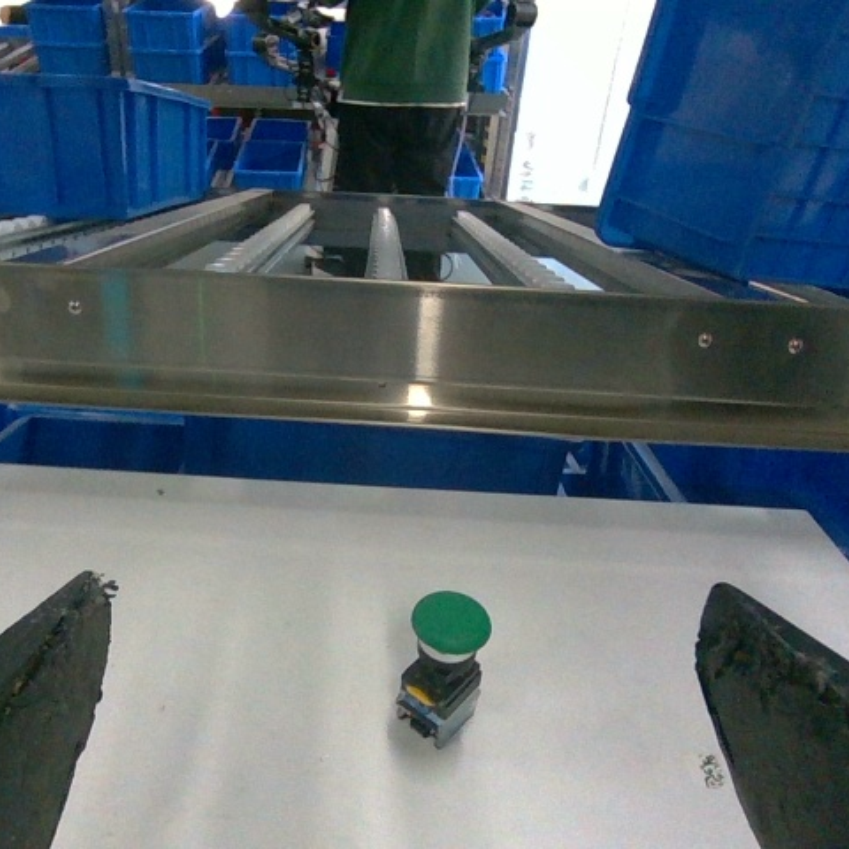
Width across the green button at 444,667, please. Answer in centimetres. 3.6 centimetres
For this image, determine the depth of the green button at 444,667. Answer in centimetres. 33.4 centimetres
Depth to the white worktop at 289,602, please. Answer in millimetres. 450 millimetres
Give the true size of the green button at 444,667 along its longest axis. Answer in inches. 2.9 inches
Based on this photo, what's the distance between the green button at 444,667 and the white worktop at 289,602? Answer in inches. 5.6 inches
